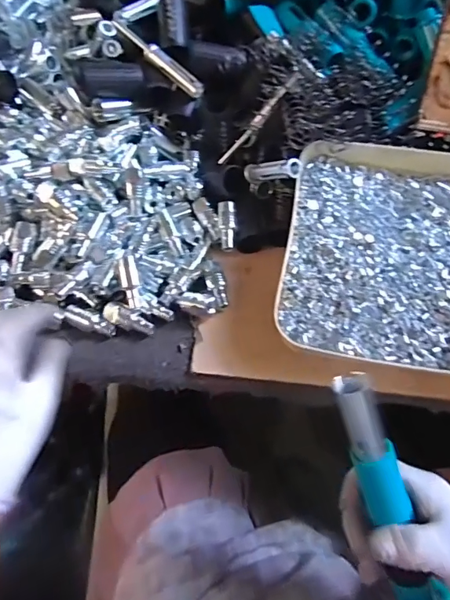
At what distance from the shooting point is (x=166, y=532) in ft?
1.60

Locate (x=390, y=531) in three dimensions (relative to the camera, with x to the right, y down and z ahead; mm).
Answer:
(114, 157, 321)

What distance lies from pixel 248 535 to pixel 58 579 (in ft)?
1.08

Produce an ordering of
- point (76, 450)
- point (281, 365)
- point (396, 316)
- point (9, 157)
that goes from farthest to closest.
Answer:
point (76, 450) > point (9, 157) > point (281, 365) > point (396, 316)

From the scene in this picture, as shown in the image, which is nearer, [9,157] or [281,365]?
[281,365]

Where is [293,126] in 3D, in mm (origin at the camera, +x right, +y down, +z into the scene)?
(68, -174, 423)

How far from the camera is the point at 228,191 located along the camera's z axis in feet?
1.52

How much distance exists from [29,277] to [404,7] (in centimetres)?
50.3

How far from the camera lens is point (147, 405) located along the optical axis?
632 mm

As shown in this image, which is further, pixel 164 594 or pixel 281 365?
pixel 164 594

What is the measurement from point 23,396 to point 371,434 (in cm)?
24.0

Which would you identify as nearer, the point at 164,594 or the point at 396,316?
the point at 396,316

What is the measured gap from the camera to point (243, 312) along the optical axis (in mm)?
440

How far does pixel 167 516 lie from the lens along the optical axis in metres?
0.49

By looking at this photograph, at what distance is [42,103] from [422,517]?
1.850ft

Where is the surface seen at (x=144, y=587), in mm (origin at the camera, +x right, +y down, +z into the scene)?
(-80, 282, 473)

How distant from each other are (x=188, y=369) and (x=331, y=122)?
0.28 meters

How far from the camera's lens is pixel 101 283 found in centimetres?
43.3

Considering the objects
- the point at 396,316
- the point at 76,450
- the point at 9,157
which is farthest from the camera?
the point at 76,450

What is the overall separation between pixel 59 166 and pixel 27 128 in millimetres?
86

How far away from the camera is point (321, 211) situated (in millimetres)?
428

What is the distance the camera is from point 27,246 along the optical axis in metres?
0.45

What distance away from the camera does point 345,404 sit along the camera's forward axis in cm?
30.4
